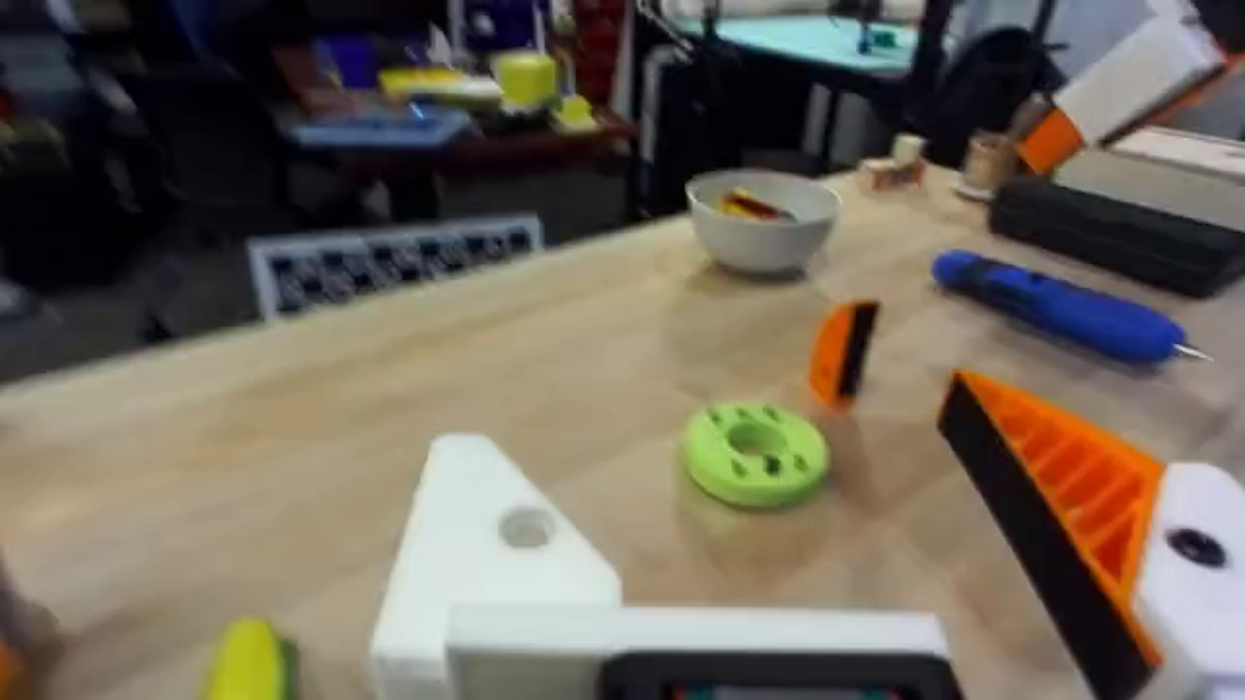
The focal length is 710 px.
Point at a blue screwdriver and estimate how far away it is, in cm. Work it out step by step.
Position in the image: (1061, 308)
Opposite edges: (1048, 334), (1066, 280)
Apparent size = √((1066 - 1048)² + (334 - 280)²) = 57 px
Actual size ≈ 4.7 cm
Depth = focal length · actual size / apparent size = 710 · 4.7 / 57 = 58.5 cm
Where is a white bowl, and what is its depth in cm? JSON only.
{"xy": [763, 218], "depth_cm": 70.5}
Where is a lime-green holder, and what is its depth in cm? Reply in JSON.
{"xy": [757, 452], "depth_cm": 46.3}
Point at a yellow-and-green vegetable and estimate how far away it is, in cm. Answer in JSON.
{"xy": [249, 664], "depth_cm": 29.7}
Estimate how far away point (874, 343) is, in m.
0.60
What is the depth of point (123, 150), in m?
2.76
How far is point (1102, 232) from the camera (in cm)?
72.5
